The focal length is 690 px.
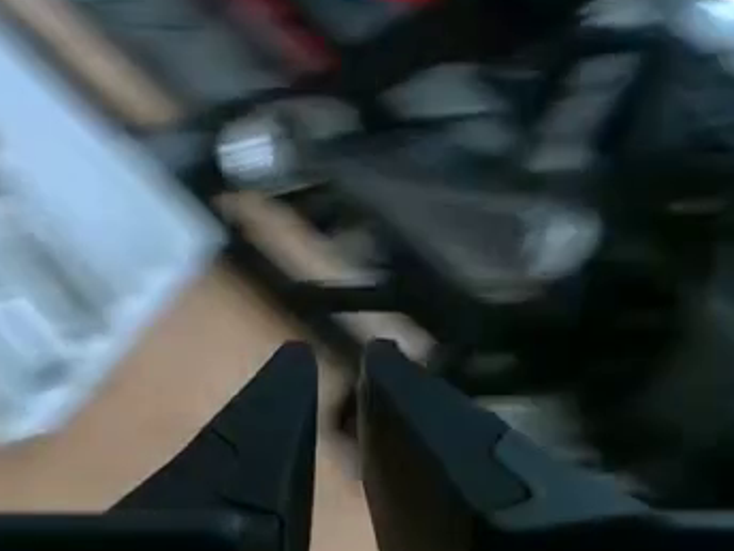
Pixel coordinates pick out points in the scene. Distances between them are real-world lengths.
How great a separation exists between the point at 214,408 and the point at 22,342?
0.576 ft

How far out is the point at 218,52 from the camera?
2.548 metres

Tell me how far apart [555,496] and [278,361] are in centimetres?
4.6

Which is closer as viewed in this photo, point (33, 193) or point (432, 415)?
point (432, 415)

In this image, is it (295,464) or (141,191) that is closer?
(295,464)

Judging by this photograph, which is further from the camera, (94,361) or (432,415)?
(94,361)

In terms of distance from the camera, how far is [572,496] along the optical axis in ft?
0.211

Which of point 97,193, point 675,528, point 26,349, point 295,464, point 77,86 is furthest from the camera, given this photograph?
point 77,86

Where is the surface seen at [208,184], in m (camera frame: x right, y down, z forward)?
(-0.162, -0.092, 0.685)

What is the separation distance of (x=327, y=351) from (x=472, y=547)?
26.40 inches

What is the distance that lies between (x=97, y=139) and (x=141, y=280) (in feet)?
0.519

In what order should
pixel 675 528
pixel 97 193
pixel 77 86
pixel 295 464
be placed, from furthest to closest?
pixel 77 86 > pixel 97 193 > pixel 295 464 > pixel 675 528

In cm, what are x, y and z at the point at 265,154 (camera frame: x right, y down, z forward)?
(-9.4, -11.1, 63.1)

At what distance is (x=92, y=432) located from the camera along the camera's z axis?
457 millimetres

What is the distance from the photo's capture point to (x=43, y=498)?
1.318 ft

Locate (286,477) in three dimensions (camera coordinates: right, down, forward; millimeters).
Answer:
(-8, 19, 65)

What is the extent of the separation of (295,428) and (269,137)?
1.874 ft

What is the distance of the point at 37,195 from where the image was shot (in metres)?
0.517

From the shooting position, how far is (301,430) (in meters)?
0.075

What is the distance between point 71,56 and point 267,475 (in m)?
0.781

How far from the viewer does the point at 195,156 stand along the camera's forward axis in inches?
29.27

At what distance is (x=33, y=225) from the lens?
495mm

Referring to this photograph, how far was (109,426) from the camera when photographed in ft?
1.547
